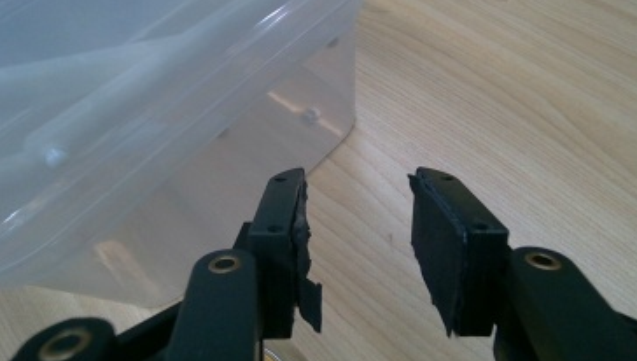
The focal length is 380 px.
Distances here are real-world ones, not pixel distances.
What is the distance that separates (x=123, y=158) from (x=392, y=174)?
0.147 meters

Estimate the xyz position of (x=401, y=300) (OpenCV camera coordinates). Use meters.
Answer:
(0.041, 0.059, 0.189)

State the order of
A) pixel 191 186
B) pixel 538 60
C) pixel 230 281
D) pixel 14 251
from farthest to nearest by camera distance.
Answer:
pixel 538 60 > pixel 191 186 > pixel 14 251 > pixel 230 281

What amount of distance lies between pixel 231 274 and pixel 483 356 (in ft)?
0.505

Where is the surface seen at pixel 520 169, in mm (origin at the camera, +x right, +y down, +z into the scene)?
(115, -7, 213)

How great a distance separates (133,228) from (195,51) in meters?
0.074

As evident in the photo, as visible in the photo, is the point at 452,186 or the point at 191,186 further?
the point at 191,186

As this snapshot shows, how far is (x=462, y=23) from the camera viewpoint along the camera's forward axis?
0.267 m

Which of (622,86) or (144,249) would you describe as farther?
(622,86)

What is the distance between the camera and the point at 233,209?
19.1 cm

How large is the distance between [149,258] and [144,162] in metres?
0.063

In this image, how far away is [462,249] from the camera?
0.235 feet

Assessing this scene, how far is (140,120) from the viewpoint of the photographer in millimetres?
112

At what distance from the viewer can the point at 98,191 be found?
11.5 cm

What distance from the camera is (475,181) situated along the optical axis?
0.213m

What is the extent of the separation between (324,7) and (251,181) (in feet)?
0.291

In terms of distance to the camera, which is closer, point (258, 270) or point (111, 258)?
point (258, 270)

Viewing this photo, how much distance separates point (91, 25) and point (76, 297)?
8.46 inches

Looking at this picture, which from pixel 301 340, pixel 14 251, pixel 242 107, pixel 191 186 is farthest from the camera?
pixel 301 340

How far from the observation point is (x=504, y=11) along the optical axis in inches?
10.55

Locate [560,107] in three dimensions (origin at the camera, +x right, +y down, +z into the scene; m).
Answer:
(0.149, -0.045, 0.228)

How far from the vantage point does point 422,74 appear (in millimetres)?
251

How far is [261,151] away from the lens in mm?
179
